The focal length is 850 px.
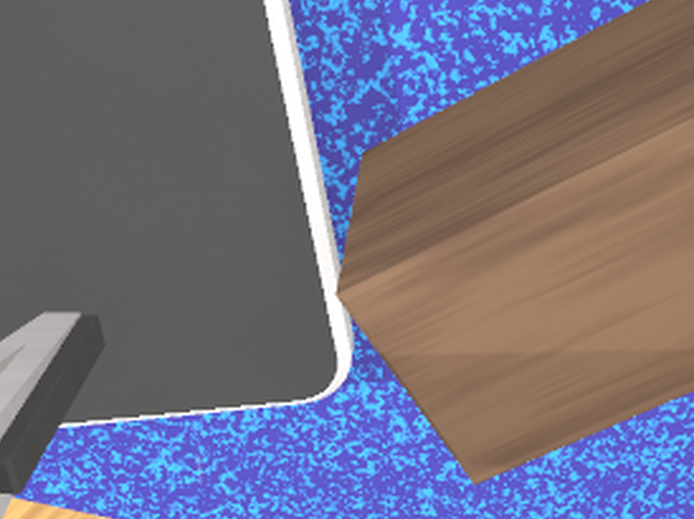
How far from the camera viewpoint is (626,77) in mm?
99

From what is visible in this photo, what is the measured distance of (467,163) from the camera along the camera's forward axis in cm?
10.5

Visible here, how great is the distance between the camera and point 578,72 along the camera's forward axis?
108 mm

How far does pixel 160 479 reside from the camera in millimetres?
171

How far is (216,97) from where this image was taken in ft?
0.397

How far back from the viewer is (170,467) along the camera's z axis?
0.553 ft

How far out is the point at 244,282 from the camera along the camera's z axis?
0.448 ft
